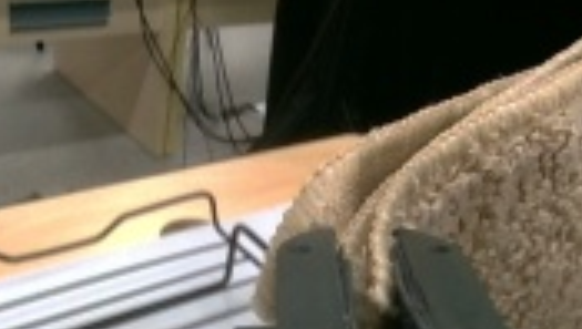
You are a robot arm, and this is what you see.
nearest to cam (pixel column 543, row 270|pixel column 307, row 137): pixel column 543, row 270
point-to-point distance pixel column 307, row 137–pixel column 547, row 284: 144.2 centimeters
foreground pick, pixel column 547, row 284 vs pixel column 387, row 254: pixel column 387, row 254
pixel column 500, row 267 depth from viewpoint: 12.7 centimeters
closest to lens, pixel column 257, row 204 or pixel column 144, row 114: pixel column 257, row 204
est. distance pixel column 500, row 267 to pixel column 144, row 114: 174.5 centimeters
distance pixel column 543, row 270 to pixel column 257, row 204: 41.9 centimeters
